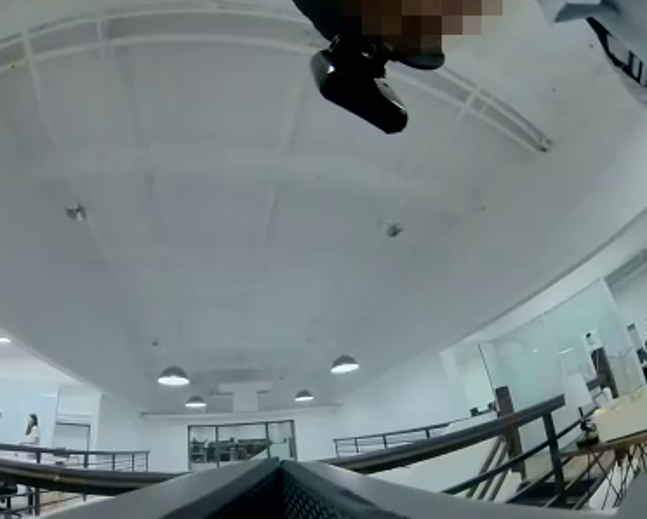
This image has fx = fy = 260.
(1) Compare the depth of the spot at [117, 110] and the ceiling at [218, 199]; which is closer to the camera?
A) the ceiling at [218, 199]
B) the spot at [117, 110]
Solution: B) the spot at [117, 110]
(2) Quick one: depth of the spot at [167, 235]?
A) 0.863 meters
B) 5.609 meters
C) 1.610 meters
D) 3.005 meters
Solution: D) 3.005 meters
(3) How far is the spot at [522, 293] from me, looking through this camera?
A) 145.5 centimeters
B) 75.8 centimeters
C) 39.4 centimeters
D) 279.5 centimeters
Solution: D) 279.5 centimeters
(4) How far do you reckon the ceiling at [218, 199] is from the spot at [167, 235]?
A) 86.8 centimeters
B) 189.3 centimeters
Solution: A) 86.8 centimeters
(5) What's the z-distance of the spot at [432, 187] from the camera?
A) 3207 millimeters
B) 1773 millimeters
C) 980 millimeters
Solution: A) 3207 millimeters
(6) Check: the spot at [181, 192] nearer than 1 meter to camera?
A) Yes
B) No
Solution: B) No
